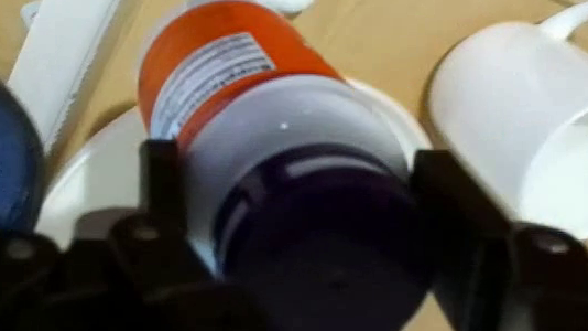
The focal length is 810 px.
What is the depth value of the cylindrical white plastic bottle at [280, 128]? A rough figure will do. ~6 inches
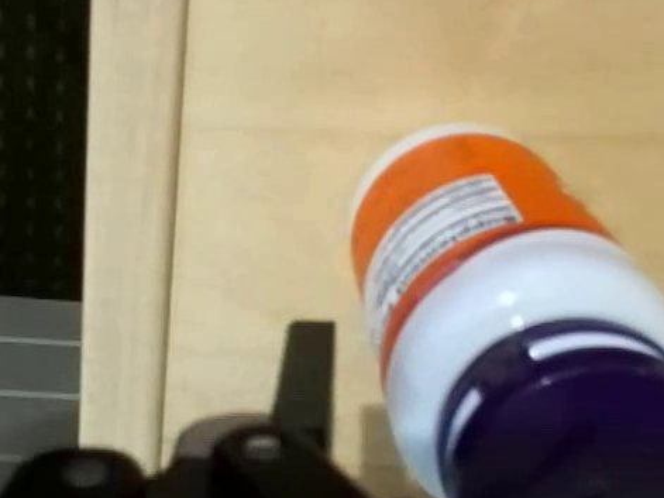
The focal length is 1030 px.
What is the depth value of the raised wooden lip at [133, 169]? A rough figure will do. ~9 inches
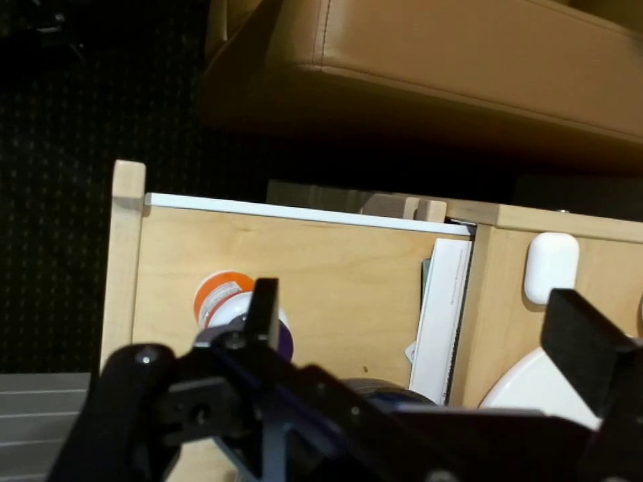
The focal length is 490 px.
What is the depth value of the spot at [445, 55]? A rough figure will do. ~15 inches
